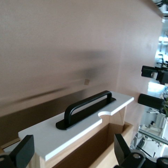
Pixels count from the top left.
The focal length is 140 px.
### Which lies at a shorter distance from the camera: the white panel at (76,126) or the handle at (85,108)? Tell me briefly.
Going with the white panel.

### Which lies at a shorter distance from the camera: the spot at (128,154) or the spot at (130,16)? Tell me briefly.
Going with the spot at (128,154).

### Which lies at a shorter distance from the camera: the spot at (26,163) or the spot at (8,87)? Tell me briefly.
Going with the spot at (26,163).

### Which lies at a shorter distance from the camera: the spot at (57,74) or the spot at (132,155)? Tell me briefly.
Going with the spot at (132,155).

